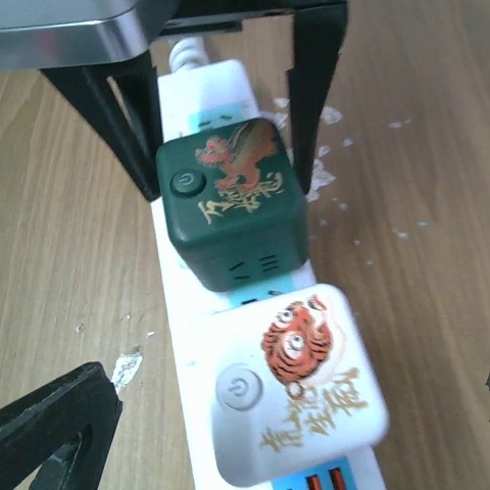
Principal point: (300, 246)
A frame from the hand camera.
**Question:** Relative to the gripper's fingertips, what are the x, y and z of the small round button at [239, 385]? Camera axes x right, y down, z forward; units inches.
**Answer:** (-0.8, 0.5, 1.3)

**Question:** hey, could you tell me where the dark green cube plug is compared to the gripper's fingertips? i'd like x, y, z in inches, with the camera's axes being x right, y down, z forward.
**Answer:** (-1.1, -2.0, 2.5)

